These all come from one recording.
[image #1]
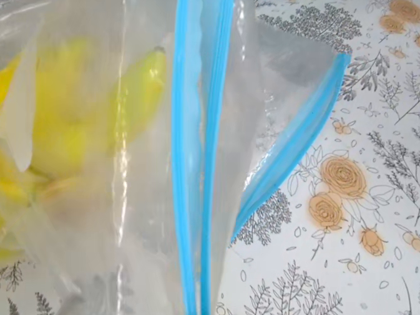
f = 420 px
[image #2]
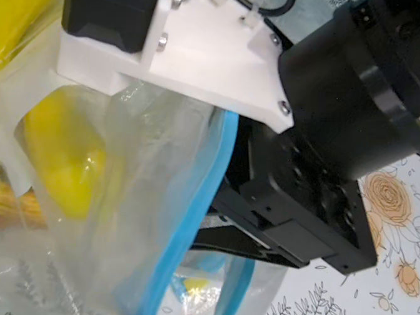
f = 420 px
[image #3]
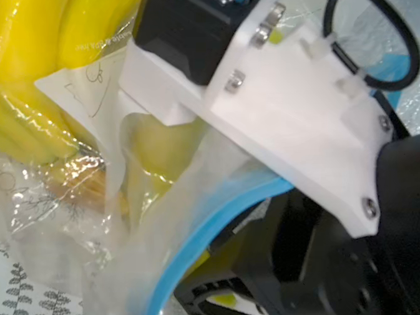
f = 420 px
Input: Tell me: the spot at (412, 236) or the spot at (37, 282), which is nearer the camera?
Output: The spot at (412, 236).
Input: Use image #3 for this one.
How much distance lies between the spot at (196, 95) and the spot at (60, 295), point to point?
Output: 0.128 meters.
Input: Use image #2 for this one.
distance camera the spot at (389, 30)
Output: 0.148 meters.
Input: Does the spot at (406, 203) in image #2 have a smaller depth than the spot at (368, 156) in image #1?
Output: Yes.
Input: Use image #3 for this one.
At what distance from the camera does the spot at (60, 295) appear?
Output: 0.199 meters.
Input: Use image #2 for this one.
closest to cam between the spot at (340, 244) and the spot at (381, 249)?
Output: The spot at (340, 244).
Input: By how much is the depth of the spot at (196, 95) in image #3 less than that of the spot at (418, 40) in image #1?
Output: 0.410 meters.
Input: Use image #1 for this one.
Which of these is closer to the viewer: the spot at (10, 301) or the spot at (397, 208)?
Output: The spot at (10, 301).
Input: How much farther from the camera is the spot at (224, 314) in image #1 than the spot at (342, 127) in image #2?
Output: 0.146 meters.
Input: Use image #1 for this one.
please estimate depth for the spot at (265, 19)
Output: 0.495 meters.
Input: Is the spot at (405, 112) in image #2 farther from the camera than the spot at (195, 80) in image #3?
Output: Yes.
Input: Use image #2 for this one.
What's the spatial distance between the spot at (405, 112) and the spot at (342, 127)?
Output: 0.021 meters.
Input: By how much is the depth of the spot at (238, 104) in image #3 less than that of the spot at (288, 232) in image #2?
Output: 0.043 meters.
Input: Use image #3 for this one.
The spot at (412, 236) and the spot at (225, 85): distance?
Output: 0.062 meters.
